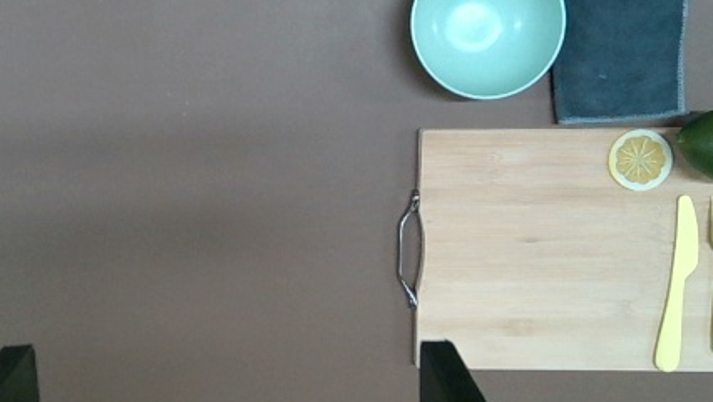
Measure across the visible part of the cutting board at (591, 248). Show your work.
True size: about 23.5 cm
Edge pixels: (589, 369), (594, 130)
Size in the image = sqrt((594 - 589)^2 + (369 - 130)^2) = 239 px
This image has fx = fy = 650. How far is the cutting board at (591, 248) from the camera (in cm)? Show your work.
Depth = focal length * true size / size in the image = 650 * 23.5 / 239 = 63.9 cm
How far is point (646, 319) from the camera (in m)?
0.62
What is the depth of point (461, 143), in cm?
61.0
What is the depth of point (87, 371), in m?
0.65
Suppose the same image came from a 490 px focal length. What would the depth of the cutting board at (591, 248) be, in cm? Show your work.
Depth = focal length * true size / size in the image = 490 * 23.5 / 239 = 48.2 cm
